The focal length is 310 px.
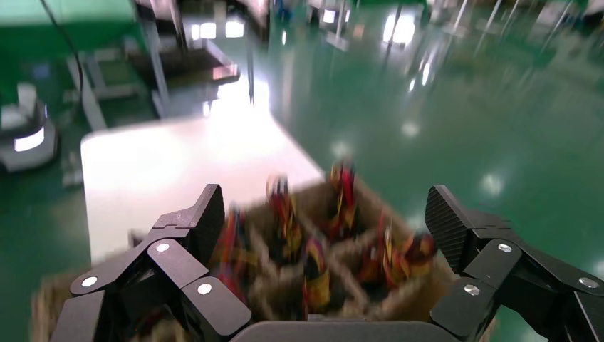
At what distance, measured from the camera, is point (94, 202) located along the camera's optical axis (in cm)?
66.7

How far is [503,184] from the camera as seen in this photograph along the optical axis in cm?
190.0

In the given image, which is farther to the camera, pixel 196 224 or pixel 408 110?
pixel 408 110

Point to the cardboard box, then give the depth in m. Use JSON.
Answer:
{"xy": [320, 264], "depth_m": 0.330}

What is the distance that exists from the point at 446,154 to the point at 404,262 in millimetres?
1926

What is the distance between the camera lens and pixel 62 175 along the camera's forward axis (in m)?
1.457

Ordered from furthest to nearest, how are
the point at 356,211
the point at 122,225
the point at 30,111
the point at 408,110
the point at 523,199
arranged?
1. the point at 408,110
2. the point at 523,199
3. the point at 30,111
4. the point at 122,225
5. the point at 356,211

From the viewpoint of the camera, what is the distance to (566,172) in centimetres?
204.4

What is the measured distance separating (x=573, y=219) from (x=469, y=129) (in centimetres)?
88.6

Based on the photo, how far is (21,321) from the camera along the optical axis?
0.968 metres

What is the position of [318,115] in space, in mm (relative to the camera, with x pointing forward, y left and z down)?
(2332, -104, -438)

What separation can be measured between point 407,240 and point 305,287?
0.137m

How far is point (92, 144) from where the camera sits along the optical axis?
0.824m

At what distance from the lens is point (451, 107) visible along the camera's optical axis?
2.538m

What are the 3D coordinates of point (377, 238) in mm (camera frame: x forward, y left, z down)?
(400, -94, 83)

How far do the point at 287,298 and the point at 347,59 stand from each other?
3165 mm

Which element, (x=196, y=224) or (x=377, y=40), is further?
(x=377, y=40)

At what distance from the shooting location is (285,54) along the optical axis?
319.3 centimetres
